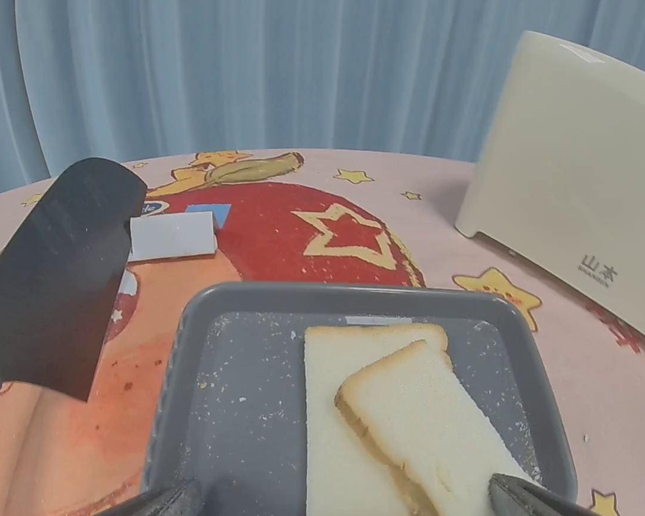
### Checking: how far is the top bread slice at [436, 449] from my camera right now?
3 inches.

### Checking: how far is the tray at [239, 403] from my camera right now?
4 inches.

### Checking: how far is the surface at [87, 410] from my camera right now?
4 inches.

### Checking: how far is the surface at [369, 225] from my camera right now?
10 inches.

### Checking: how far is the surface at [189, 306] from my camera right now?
6 inches.

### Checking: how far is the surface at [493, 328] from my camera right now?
6 inches.

